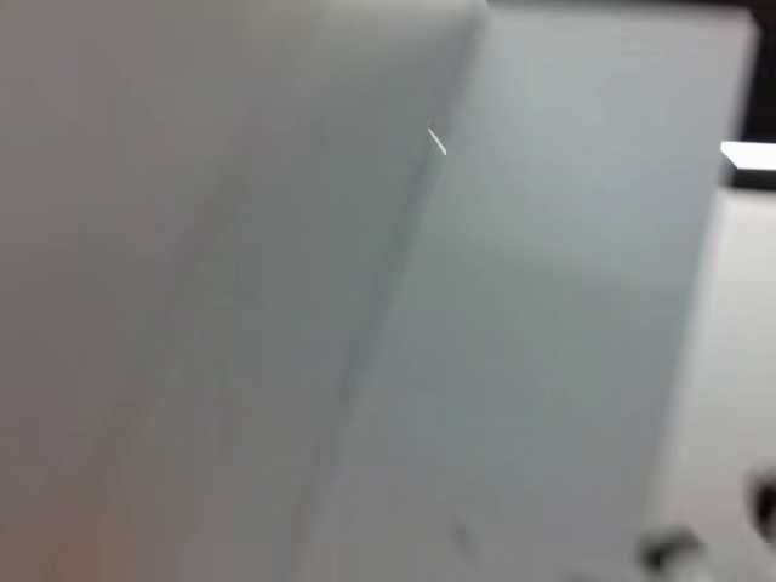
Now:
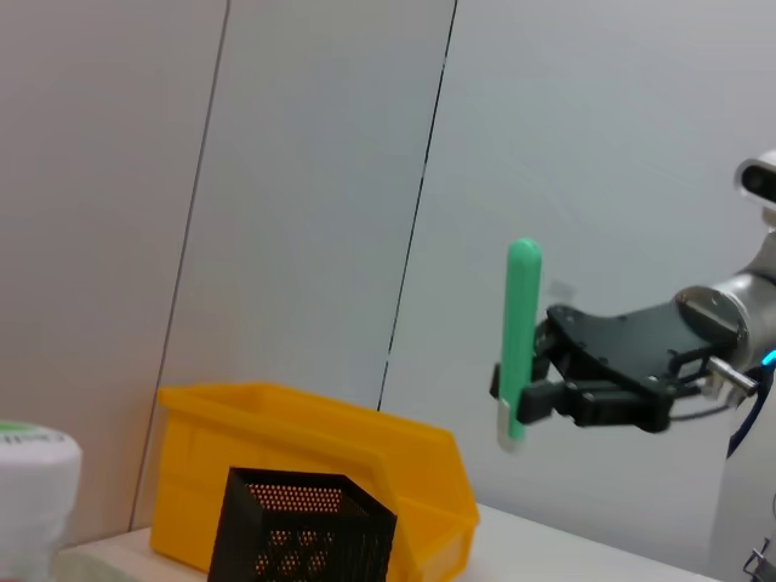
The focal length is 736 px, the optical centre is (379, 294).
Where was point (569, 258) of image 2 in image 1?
[478, 518]
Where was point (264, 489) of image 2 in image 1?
out of view
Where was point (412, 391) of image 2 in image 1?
out of view
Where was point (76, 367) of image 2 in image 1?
out of view
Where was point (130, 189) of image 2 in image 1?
[56, 433]
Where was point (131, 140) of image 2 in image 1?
[68, 386]
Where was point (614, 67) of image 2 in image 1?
[526, 341]
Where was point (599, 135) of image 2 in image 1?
[511, 401]
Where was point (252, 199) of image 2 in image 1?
[175, 440]
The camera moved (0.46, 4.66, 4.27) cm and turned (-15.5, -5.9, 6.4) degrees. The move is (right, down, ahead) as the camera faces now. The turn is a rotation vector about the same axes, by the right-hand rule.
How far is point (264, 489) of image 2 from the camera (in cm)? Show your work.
Same point in image 1: out of view, so can't triangulate
Estimated depth ≈ 42.0 cm
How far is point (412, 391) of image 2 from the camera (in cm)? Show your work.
Same point in image 1: out of view, so can't triangulate
Estimated depth ≈ 94.2 cm
